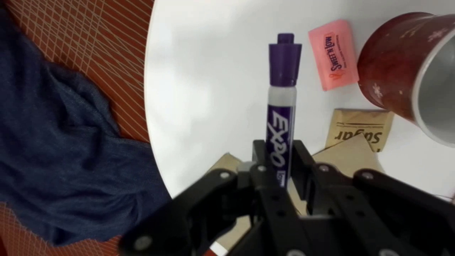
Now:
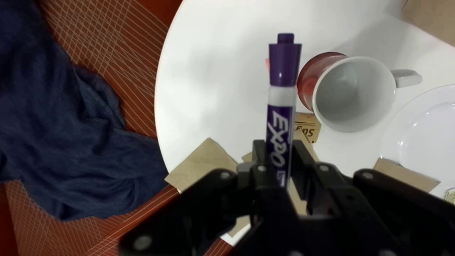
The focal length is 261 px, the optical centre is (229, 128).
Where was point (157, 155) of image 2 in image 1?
hidden
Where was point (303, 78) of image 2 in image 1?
[368, 57]
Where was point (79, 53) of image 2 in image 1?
[54, 47]
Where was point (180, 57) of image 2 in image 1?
[176, 39]
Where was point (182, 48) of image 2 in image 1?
[178, 25]
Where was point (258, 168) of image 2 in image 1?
on the gripper
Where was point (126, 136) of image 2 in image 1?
[121, 145]
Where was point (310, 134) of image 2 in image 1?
[375, 140]
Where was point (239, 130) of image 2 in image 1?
hidden
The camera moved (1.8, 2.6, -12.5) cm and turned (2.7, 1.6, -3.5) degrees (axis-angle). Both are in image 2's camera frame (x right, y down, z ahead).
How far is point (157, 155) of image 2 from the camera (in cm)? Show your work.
Match in image 1: hidden, so can't triangulate
Estimated depth ≈ 70.5 cm
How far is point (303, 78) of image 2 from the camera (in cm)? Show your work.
Match in image 1: (368, 57)
Lens distortion: small
With the camera's turn undone = (368, 57) rotated by (-2.7, -1.6, 3.5) degrees = (361, 79)
Disparity in x = 361 - 303 = 58 px
Pixels from centre = 361 - 229 = 132 px
Depth = (focal length × move right - pixels from centre × move ahead) / disparity = (261 × 1.8 - 132 × (-12.5)) / 58 = (469.8 - (-1650)) / 58 = 2119.8 / 58 = 36.5 cm
